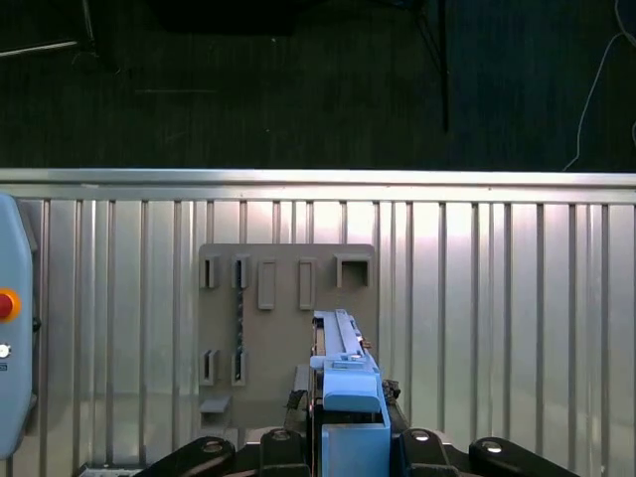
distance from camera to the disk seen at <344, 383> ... 0.13m.
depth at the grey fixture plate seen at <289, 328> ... 0.46m.
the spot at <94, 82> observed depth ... 1.28m.
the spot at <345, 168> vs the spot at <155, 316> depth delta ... 0.82m.
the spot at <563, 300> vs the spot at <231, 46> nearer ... The spot at <563, 300>.
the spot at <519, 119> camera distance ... 1.30m.
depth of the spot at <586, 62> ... 1.32m.
